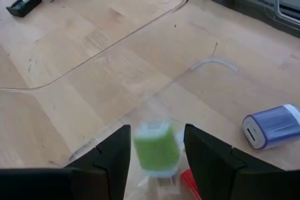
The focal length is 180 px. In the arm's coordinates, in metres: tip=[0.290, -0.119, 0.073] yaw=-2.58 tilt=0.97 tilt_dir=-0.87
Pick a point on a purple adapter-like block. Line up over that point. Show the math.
Purple adapter-like block: pixel (275, 127)
Going straight down, the gripper lands at: (166, 163)
Gap right in the picture ≈ 0.092 m
Gap up in the picture ≈ 0.017 m
Picture right, in the arm's axes = (cos(yaw), sin(yaw)) = (cos(-2.58), sin(-2.58)) = (-0.846, -0.533)
Picture up, in the arm's axes = (-sin(yaw), cos(yaw)) = (0.533, -0.846)
Move = gap right × picture right + gap up × picture up = 0.092 × (-0.846, -0.533) + 0.017 × (0.533, -0.846) = (-0.069, -0.063) m
New position = tip + move = (0.290, -0.119) + (-0.069, -0.063) = (0.221, -0.182) m
Length of the move = √((-0.069)² + (-0.063)²) = 0.093 m
Lined up to begin with (within 0.02 m)? 0.093 ≥ 0.02, so no
